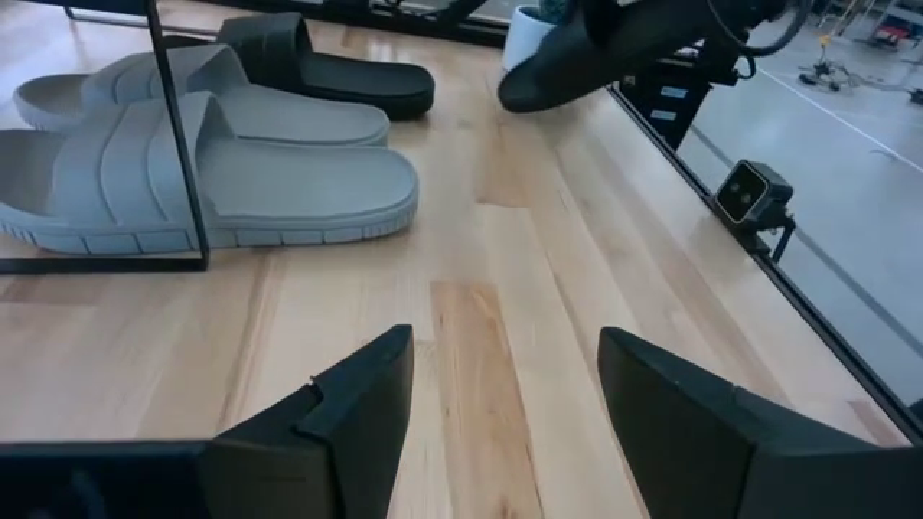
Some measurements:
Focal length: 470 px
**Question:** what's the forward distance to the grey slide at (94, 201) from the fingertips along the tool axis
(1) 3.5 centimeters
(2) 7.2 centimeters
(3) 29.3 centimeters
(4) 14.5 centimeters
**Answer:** 4

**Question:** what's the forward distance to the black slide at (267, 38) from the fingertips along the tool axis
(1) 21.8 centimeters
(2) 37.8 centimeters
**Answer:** 2

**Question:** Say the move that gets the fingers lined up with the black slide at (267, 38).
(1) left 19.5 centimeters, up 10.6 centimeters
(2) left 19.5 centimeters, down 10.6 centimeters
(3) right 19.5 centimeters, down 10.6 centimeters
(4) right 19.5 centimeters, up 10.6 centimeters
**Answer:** 1

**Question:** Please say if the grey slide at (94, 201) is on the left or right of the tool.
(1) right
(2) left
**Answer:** 2

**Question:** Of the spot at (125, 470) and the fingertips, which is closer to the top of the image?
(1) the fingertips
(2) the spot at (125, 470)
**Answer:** 1

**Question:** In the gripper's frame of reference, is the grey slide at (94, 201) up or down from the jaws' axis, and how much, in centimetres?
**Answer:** up 0.3 centimeters

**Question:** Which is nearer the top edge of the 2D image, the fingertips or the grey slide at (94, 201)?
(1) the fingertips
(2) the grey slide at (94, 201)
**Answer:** 2

